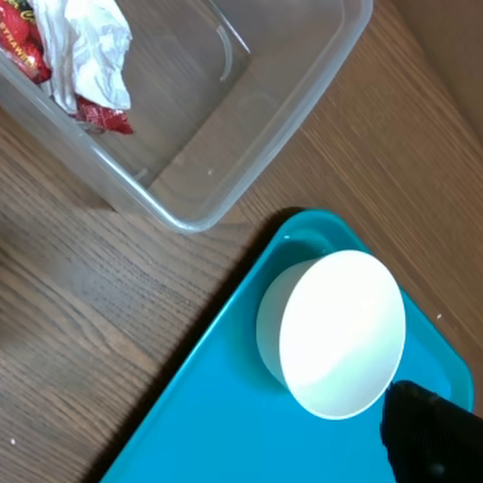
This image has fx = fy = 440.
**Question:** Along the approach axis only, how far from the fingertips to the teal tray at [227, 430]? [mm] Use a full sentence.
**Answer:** The approach depth from the fingertips to the teal tray at [227, 430] is about 159 mm.

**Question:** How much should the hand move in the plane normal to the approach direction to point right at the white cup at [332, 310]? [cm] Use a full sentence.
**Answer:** In the end effector's frame, pointing the fingers straight at the white cup at [332, 310] calls for a shift of 12.2 cm to the right and 12.7 cm down.

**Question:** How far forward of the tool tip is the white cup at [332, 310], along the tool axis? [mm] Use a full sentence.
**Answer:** Only counting the approach direction, the white cup at [332, 310] is forward of the fingertip plane by 214 mm.

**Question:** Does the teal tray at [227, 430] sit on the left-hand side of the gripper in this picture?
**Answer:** No

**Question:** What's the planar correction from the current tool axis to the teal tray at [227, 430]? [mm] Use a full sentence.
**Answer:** To line the gripper up with the teal tray at [227, 430] in its own frame, it should move 38 mm to the right and 196 mm down.

